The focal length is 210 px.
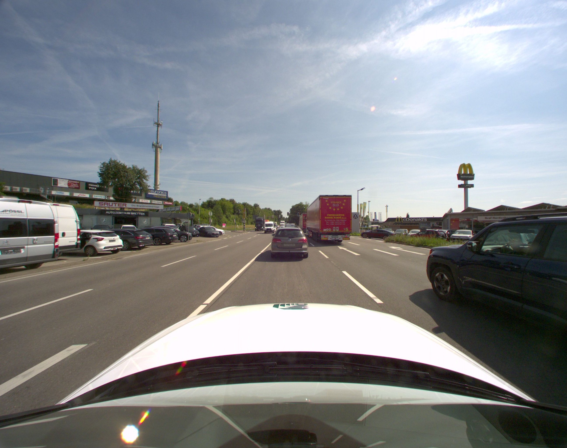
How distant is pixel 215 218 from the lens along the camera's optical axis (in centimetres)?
7290

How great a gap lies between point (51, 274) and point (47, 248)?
1.82m

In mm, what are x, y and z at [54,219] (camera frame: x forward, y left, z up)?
(8674, 9523, 132)

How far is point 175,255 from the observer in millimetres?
11864

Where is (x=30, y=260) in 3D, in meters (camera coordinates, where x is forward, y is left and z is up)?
(7.87, 9.56, -1.39)

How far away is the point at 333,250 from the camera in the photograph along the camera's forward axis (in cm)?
1290

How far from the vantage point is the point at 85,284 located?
5.93m

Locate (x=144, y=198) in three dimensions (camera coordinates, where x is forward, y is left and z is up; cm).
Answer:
(7125, 4813, 799)

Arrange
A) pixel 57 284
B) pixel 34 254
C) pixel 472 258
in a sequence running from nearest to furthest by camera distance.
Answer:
pixel 472 258 < pixel 57 284 < pixel 34 254

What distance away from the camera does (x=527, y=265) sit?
2733 mm

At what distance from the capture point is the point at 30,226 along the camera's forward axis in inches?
309

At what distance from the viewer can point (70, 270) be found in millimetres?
8074

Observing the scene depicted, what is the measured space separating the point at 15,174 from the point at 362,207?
8880cm

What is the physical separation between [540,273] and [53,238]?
1394 centimetres

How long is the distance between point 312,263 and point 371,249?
6365 mm

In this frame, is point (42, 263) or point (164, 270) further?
point (42, 263)

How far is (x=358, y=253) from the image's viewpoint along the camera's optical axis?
1144 cm

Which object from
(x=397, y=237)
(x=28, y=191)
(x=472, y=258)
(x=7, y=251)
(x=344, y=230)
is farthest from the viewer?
(x=28, y=191)

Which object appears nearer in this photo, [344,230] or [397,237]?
[344,230]

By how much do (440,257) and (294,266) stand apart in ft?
15.2

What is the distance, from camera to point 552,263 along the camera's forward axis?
2.50m

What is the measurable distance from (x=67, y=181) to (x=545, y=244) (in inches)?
3257

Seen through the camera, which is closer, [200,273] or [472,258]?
[472,258]
